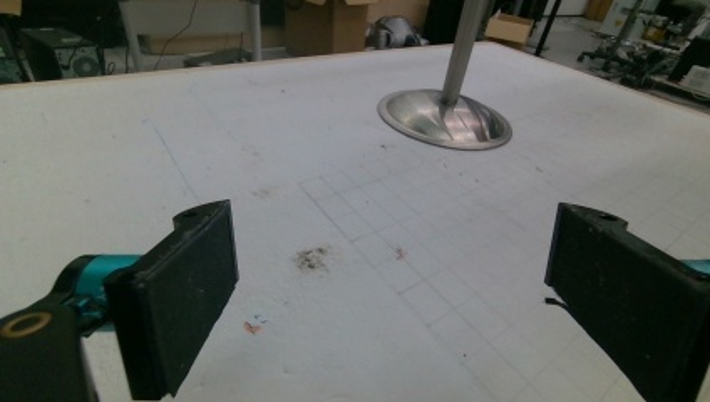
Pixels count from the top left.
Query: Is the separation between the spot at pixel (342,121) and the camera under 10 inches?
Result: No
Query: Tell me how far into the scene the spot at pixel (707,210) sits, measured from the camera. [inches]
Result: Roughly 12.2 inches
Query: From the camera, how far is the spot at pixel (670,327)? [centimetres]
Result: Roughly 6.1 centimetres
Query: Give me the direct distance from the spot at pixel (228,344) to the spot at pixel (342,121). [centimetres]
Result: Roughly 25.2 centimetres
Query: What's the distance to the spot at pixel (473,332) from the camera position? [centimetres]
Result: Roughly 18.4 centimetres
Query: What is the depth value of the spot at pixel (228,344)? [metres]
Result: Roughly 0.163 metres
